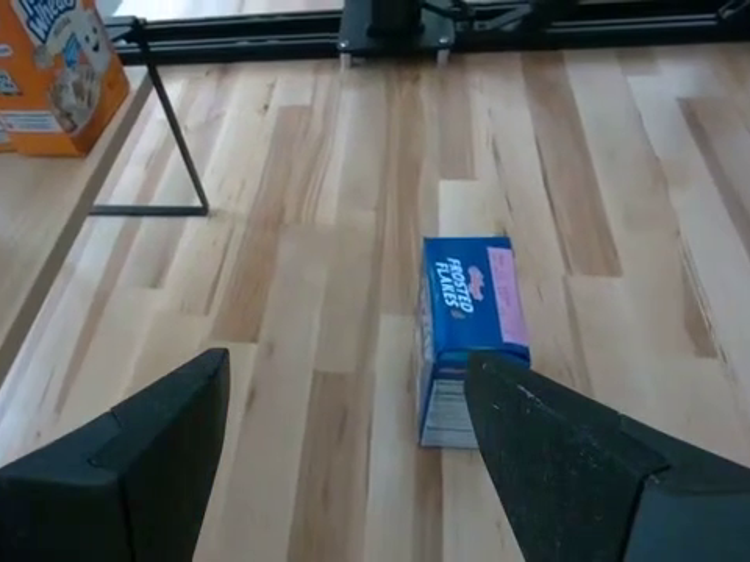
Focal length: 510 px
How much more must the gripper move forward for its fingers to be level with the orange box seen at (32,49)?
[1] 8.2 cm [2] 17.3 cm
[2]
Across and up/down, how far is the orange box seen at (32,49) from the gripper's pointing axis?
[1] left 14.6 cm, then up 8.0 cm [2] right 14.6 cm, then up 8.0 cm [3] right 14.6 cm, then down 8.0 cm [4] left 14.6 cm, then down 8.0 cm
[1]
